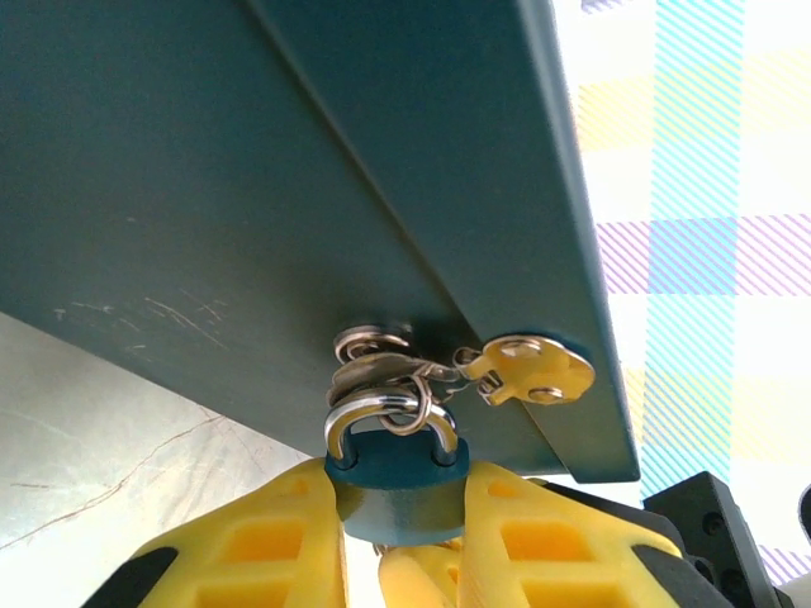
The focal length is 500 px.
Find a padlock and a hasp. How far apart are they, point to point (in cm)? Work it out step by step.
Padlock: at (403, 488), depth ≈ 7.6 cm
Hasp: at (531, 370), depth ≈ 7.0 cm
Offset across the image ≈ 2.6 cm
Depth offset = 7.6 - 7.0 = 0.6 cm
Total distance = √(offset across the image² + depth offset²) = √(2.6² + 0.6²) = 2.7 cm
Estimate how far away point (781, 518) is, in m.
0.52
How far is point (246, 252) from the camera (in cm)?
5.9
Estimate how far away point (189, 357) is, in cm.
8.7
